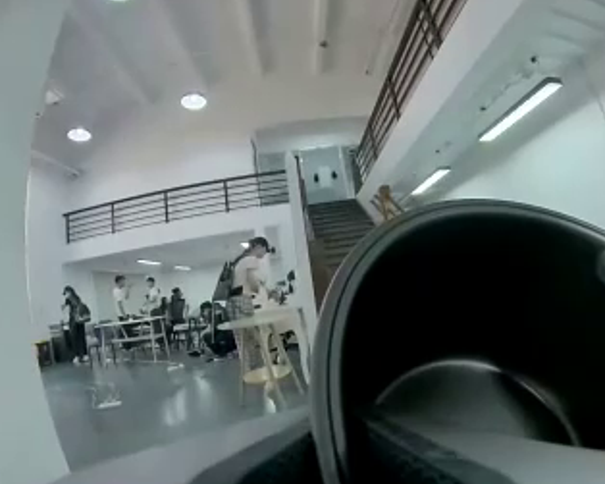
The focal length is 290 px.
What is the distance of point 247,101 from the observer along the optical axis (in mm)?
6005

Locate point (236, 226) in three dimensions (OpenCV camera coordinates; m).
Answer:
(-1.326, -0.312, 5.793)

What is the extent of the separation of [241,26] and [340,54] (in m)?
2.089

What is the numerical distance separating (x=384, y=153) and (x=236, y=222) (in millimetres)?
3164

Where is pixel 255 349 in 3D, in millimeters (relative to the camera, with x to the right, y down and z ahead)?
(-438, 963, 2508)

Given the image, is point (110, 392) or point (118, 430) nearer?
point (118, 430)

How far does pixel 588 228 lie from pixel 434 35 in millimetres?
3268

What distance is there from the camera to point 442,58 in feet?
7.206

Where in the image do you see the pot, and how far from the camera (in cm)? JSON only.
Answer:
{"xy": [550, 334], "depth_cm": 13.8}

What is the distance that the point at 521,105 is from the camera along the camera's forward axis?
2.105 meters

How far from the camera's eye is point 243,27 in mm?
4581

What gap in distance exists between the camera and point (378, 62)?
537.8 centimetres

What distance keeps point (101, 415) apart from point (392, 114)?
16.661ft

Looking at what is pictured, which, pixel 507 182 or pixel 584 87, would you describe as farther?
pixel 507 182

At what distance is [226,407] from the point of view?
7.559ft

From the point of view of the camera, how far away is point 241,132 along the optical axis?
605.3 cm

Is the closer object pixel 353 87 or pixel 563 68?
pixel 563 68

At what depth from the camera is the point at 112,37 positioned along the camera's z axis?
153.80 inches
